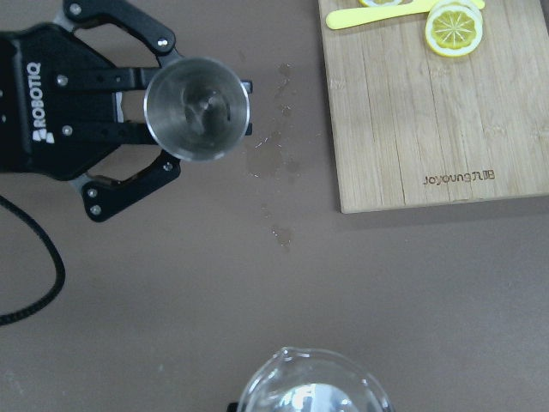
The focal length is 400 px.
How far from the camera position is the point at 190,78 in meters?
0.190

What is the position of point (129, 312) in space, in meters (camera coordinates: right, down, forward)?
(-0.159, 0.117, 0.432)

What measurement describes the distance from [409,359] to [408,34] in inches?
13.55

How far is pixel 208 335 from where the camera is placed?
41.8cm

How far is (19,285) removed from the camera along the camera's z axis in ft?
1.483

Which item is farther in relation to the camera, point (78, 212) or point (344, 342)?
point (78, 212)

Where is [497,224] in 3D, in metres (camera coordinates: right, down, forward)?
(0.227, 0.020, 0.407)

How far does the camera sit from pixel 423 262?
408 millimetres

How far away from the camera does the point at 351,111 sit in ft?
1.411

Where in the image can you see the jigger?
[198,107]

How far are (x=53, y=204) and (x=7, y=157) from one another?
28.4 cm

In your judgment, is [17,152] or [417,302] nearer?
[17,152]

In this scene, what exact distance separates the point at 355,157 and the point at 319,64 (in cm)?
12.6

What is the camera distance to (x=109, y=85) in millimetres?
208

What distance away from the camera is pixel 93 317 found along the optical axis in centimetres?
43.6

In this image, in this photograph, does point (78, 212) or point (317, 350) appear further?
point (78, 212)

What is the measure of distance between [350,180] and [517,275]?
190 mm

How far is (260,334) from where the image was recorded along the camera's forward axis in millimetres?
413
